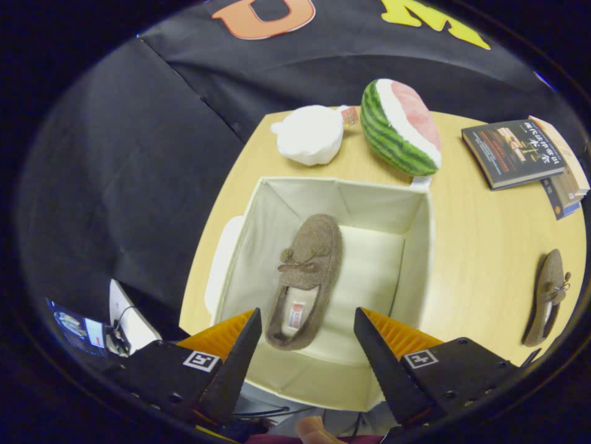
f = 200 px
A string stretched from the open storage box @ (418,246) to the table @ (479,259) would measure 8 inches.
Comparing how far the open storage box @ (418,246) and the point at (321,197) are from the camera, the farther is the point at (321,197).
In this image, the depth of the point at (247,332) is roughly 4 inches.
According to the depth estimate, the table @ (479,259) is 9 inches from the camera.
